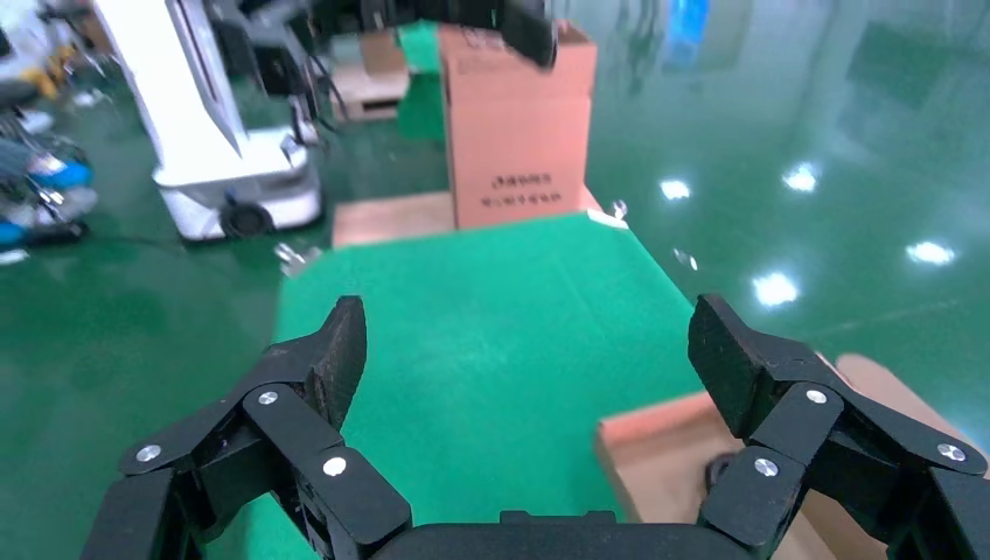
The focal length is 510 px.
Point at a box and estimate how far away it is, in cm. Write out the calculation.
Location: (517, 107)
Edge pixels: (447, 128), (590, 118)
Span in pixels = √((590 - 447)² + (128 - 118)²) = 143 px
Real span ≈ 41.6 cm
Distance = focal length · real span / span in pixels = 510 · 41.6 / 143 = 148.4 cm
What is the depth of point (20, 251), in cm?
209.5
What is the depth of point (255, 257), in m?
2.035
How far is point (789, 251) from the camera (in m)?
1.919
